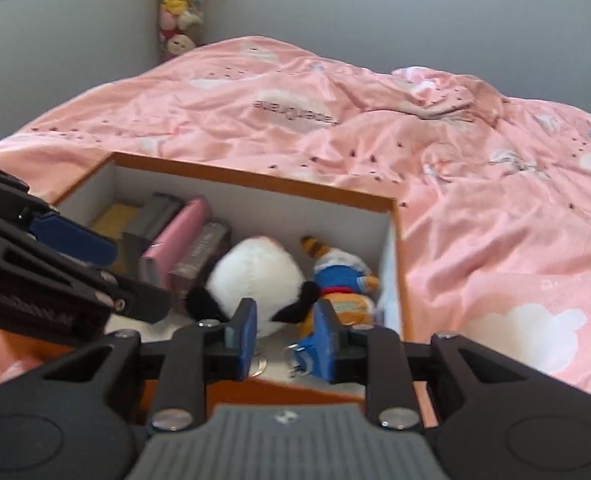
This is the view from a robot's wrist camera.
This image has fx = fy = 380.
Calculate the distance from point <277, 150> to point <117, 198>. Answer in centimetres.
33.0 centimeters.
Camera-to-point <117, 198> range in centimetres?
39.2 centimeters.
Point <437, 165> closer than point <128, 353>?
No.
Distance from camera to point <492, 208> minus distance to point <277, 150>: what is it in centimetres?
-19.2 centimeters.
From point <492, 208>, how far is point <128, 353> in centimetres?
49.2 centimeters.
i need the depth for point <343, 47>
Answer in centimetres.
194.2 centimeters.
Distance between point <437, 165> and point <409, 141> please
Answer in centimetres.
7.4 centimeters.
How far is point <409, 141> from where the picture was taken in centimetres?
65.4 centimeters.
